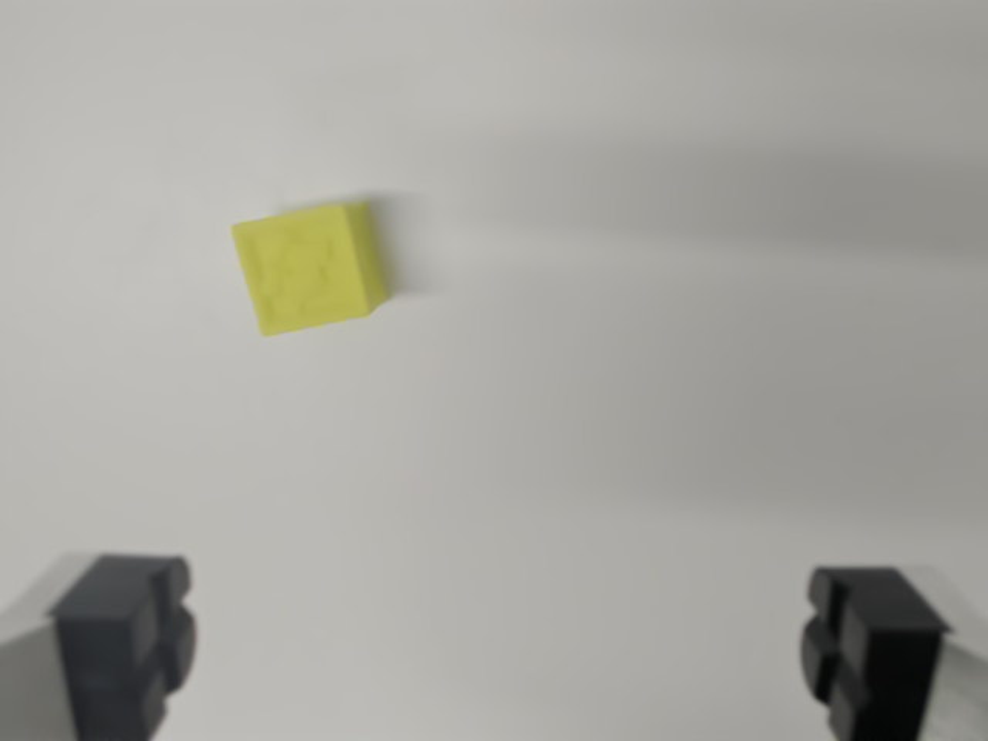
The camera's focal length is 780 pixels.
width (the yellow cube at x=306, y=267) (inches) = 2.9
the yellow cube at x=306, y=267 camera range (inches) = 14.7
